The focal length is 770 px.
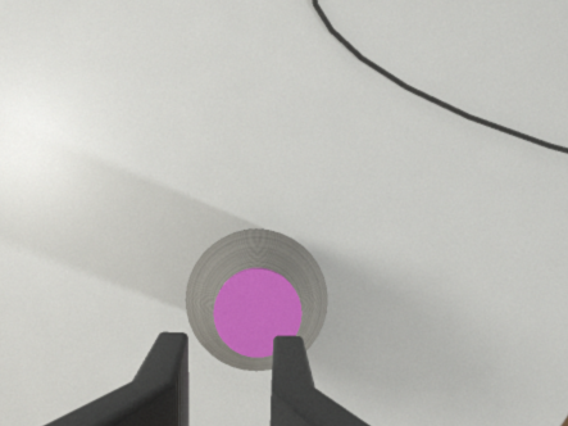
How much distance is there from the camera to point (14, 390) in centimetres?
41.6

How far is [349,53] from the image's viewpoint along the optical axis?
42.7 cm

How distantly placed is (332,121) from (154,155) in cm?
9.9

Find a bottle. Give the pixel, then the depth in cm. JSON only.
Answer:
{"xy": [254, 297], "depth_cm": 26.2}

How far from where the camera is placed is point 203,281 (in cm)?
29.7

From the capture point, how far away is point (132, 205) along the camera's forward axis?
42.0cm

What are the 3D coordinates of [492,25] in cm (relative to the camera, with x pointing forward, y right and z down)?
(43.1, 11.5, -10.3)

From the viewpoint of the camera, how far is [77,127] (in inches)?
16.54

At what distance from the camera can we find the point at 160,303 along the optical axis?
0.420 m

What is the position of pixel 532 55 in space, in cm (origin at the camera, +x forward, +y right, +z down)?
(43.1, 13.7, -8.7)

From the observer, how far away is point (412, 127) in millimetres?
428

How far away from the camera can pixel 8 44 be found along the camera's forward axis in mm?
419
